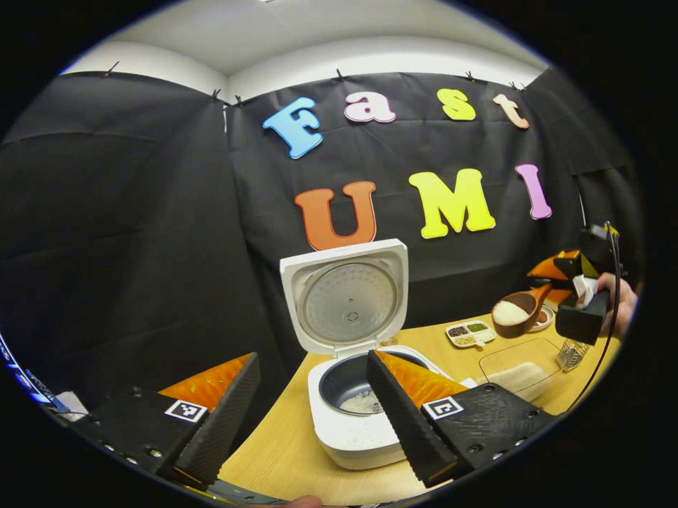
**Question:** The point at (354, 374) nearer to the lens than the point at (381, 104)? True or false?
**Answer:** True.

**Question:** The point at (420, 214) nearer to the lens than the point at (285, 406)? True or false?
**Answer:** False.

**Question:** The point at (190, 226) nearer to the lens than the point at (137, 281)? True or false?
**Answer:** False.

